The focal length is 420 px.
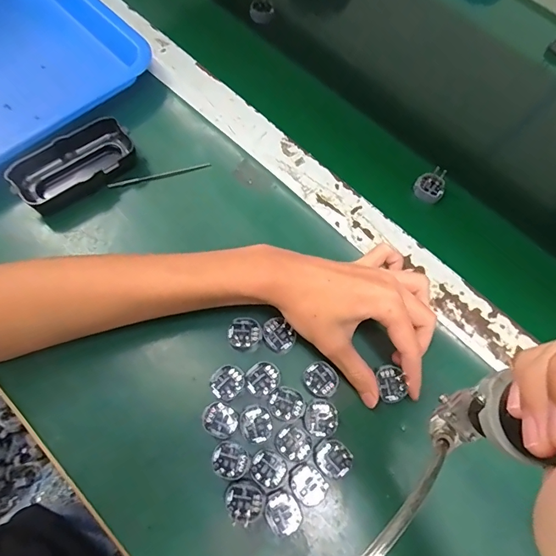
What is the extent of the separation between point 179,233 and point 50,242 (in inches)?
4.59

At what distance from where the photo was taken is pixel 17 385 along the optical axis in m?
0.323

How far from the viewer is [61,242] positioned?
0.379 m

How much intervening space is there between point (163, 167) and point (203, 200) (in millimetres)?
52

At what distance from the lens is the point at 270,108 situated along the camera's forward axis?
822mm

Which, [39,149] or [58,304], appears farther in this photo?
[39,149]

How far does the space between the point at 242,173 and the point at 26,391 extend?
0.261 m

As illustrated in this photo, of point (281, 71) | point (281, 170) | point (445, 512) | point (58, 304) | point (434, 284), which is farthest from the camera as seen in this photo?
point (281, 71)

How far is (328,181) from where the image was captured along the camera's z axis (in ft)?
1.352

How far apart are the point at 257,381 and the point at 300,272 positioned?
9.5 cm

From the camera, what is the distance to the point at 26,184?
1.261ft

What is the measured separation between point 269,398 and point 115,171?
251 millimetres

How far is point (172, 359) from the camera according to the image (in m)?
0.341

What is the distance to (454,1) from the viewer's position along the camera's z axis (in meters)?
0.676

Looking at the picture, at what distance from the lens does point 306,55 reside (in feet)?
2.556

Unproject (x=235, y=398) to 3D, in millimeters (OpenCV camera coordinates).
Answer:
(-33, 93, 323)

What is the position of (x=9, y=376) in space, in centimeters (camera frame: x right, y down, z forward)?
(-21.0, 7.7, 32.4)

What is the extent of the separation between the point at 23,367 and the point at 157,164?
222 millimetres

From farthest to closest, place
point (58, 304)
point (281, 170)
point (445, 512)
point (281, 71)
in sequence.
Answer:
point (281, 71), point (281, 170), point (445, 512), point (58, 304)

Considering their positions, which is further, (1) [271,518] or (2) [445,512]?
(2) [445,512]

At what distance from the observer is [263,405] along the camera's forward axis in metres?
0.323

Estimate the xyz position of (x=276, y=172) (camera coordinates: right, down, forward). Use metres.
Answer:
(-0.002, -0.104, 0.410)

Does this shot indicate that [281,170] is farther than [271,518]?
Yes
